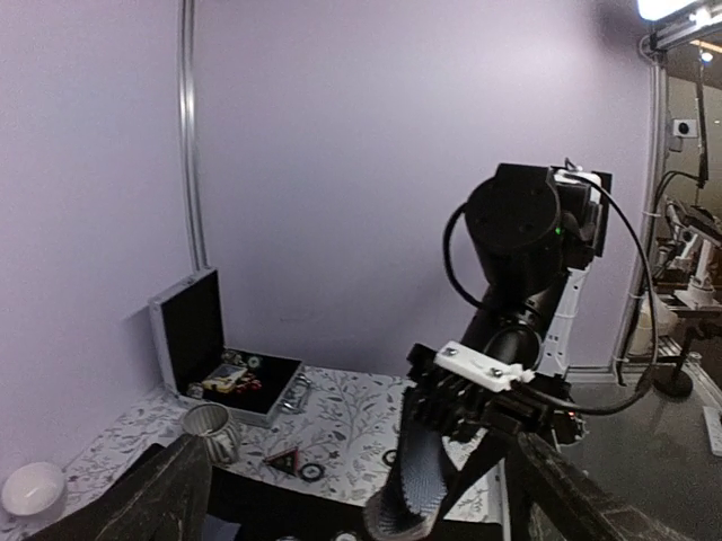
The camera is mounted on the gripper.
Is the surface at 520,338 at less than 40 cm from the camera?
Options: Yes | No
Yes
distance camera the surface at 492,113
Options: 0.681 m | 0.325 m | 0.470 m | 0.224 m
0.681 m
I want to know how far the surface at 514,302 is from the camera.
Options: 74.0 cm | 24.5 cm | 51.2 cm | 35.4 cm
24.5 cm
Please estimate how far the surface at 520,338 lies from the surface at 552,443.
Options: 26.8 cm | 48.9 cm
48.9 cm
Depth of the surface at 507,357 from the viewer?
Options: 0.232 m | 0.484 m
0.232 m
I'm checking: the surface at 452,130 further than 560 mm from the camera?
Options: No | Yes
Yes
